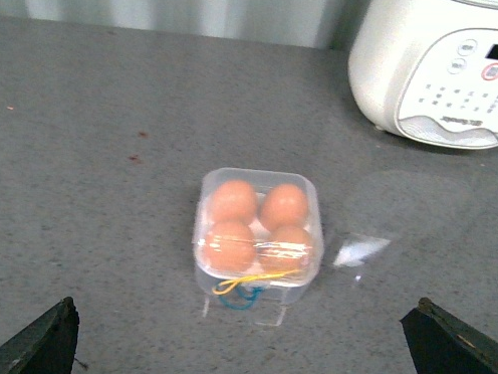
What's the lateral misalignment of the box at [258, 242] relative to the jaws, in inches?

right 1.3

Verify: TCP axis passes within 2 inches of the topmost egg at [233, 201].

No

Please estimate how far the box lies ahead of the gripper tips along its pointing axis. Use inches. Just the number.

7.1

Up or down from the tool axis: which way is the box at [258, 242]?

down

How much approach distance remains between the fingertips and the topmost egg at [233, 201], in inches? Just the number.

8.4

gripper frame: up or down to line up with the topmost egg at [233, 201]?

down

